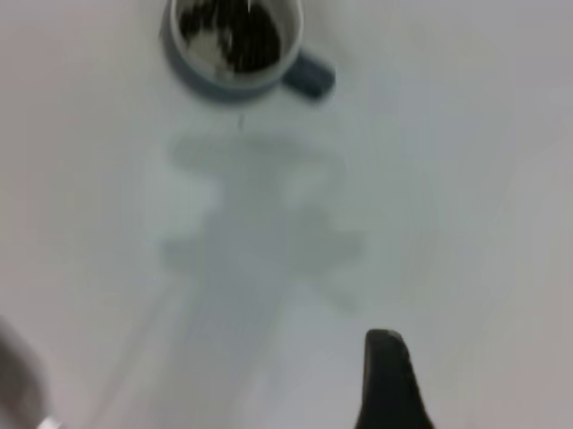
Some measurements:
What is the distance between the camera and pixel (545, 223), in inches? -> 18
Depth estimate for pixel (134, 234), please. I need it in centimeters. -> 42
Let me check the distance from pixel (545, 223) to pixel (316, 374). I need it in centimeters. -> 23
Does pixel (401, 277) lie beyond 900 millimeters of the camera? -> no
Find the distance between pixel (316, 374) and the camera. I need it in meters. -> 0.45
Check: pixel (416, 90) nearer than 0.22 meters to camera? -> no
